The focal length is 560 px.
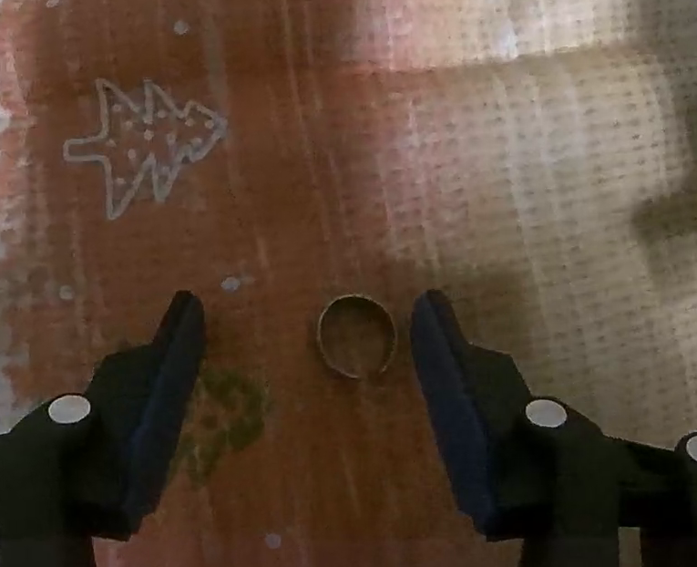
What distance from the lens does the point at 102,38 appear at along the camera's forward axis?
0.123 m

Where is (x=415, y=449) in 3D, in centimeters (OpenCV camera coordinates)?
(1.5, 3.9, 12.5)

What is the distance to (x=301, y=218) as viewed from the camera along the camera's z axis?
0.128 meters

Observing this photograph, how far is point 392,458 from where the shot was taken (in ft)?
0.409

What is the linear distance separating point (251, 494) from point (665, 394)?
106mm

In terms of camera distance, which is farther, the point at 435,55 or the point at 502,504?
the point at 435,55

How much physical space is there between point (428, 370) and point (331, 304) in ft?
0.097

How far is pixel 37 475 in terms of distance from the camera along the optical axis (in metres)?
0.065

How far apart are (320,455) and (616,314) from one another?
79mm

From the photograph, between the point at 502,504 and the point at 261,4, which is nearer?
the point at 502,504

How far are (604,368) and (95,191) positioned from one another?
132 millimetres

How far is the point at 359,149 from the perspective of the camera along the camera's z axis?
0.129 m

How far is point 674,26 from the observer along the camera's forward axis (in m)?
0.133

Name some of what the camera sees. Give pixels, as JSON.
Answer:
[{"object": "plain gold ring", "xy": [357, 336]}]

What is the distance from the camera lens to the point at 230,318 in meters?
0.124

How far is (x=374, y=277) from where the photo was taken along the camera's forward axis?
0.419ft

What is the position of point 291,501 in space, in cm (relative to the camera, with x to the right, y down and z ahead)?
(-1.2, 5.0, 12.1)

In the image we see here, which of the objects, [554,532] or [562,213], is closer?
[554,532]
